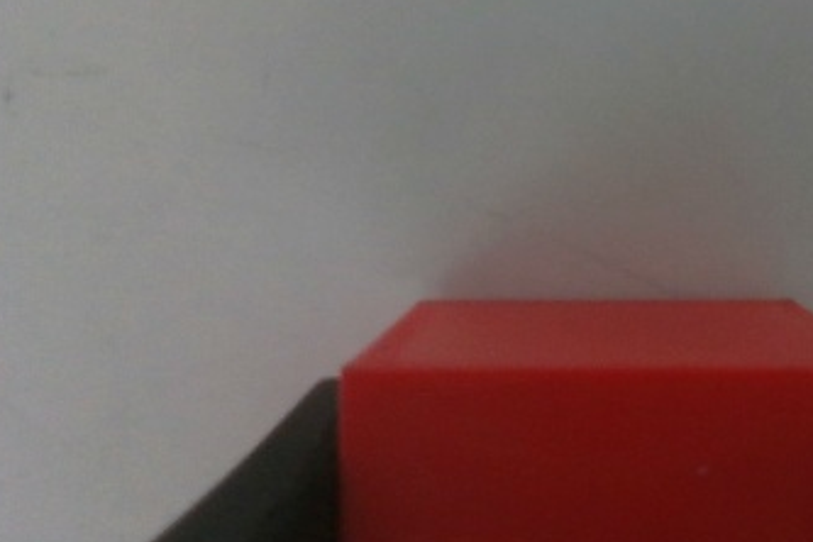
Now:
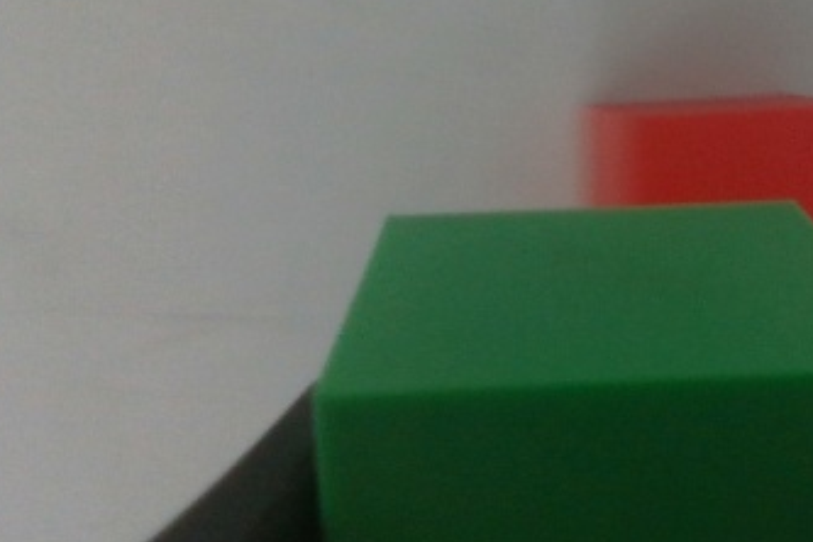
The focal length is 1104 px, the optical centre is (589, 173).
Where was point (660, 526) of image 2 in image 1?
moved
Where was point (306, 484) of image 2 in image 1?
on the gripper
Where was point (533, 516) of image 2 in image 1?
moved
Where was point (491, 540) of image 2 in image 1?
moved
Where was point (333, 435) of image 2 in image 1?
on the gripper
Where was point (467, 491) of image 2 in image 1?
moved
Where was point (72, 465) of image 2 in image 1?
out of view
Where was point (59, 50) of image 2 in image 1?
out of view
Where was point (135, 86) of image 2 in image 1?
out of view
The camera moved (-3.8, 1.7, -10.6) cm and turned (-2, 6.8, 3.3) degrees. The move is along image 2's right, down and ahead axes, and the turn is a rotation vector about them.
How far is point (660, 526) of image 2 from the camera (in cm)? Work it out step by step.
In image 1: it moved, so can't triangulate
Depth ≈ 9.6 cm
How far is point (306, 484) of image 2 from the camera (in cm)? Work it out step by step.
In image 1: it moves with the camera, so can't triangulate
Depth ≈ 9.3 cm
